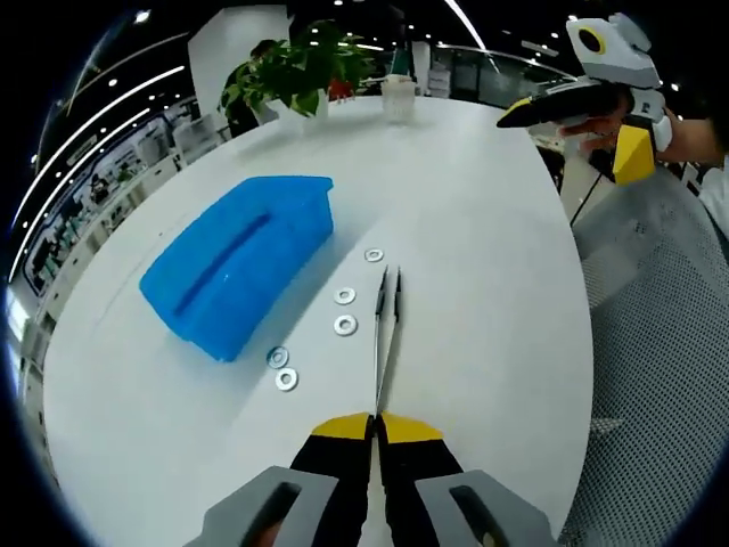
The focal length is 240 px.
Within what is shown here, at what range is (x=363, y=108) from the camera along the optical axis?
29.62 inches

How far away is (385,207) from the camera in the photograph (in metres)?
0.25

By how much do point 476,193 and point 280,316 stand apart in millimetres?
262

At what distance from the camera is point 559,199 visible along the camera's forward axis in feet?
0.87

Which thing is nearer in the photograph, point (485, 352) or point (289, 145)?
point (485, 352)

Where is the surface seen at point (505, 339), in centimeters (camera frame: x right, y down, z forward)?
(8.7, 2.9, 14.7)

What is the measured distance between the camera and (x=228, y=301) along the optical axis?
0.428 feet

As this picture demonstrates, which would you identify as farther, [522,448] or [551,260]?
[551,260]

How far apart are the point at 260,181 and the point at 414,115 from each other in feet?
2.11

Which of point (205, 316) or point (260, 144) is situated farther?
point (260, 144)

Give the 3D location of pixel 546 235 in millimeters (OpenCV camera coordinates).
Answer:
(185, -67, 212)

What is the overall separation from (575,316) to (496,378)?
3.89 inches

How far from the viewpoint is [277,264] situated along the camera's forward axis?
16.7 centimetres

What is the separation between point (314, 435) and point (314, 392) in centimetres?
5.5

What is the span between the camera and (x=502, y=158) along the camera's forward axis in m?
0.35

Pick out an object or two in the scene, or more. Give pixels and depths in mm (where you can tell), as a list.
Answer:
- tweezers [379, 308]: 162 mm
- grey patterned floor [661, 343]
- blue container [240, 268]: 133 mm
- washers [344, 325]: 162 mm

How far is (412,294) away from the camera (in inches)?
6.88

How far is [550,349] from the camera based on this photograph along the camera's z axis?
137 millimetres
